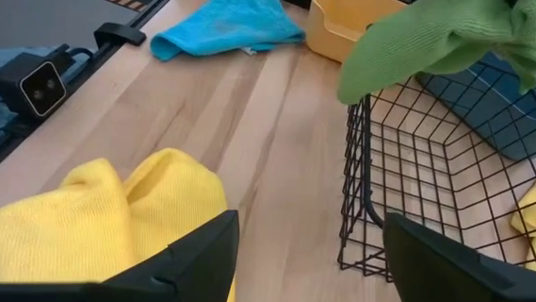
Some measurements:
If the green towel at (439,35) were dragged vertically to the bottom of the photo, would the bottom-right quarter contain it?
Yes.

Would someone who claims the green towel at (439,35) lies left of the image centre be mistaken?
Yes.

